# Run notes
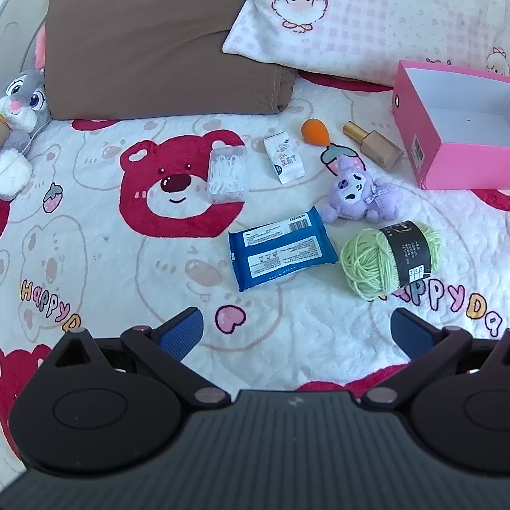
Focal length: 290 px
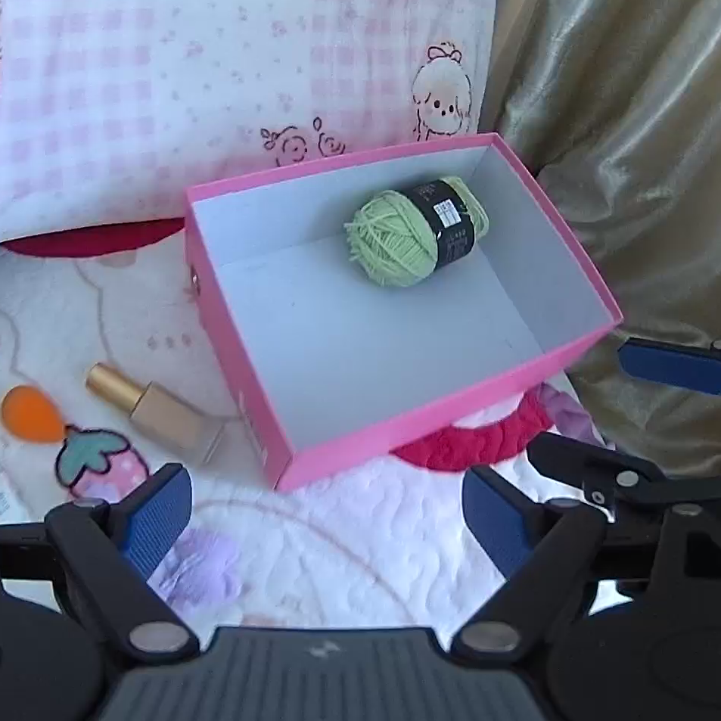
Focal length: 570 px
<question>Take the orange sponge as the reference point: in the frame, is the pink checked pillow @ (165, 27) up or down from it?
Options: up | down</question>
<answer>up</answer>
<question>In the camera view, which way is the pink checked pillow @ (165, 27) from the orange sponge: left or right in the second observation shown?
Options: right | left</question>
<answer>right</answer>
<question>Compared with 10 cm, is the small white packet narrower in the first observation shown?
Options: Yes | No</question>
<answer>Yes</answer>
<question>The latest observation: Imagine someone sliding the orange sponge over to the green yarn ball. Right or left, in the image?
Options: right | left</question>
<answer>right</answer>
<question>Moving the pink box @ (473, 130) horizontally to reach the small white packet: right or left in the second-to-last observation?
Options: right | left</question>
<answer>left</answer>
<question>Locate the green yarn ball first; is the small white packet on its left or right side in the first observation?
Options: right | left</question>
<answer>left</answer>
